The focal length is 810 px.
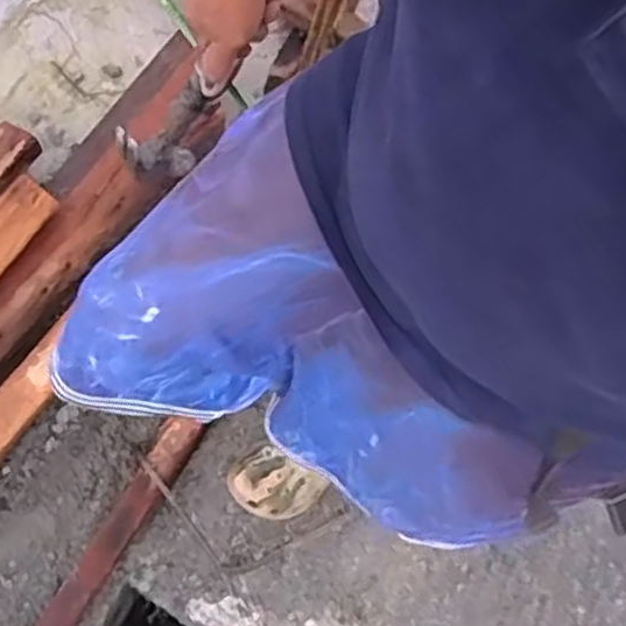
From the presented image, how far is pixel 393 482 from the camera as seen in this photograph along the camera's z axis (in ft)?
2.56

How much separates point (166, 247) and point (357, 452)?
1.013ft

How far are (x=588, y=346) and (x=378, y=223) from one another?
0.15 m

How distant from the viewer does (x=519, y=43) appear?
0.28 metres

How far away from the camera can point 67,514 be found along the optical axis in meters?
1.19

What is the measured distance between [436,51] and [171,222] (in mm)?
331

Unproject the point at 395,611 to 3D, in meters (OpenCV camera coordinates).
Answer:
(0.110, 0.433, 1.234)

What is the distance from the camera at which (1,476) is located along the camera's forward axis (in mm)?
1135

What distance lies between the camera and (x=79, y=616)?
1101 mm

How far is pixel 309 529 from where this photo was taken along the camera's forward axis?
121.1 cm

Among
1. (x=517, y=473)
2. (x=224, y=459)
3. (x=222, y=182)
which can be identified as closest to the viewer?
(x=222, y=182)

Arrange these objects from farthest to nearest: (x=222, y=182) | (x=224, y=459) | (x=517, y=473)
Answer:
(x=224, y=459)
(x=517, y=473)
(x=222, y=182)

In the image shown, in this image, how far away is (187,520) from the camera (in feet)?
3.96

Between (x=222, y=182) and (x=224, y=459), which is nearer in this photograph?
(x=222, y=182)

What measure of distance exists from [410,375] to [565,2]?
420 mm

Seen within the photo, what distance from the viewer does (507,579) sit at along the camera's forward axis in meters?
1.25

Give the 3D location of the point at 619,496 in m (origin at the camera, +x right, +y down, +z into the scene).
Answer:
(0.225, 0.137, 0.660)

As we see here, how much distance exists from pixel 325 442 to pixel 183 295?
0.909ft

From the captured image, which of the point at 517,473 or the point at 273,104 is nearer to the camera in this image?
the point at 273,104

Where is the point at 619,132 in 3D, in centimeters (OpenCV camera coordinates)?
(9.2, -5.6, 26.1)

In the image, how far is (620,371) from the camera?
0.34 metres

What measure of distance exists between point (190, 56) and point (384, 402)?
0.89 metres
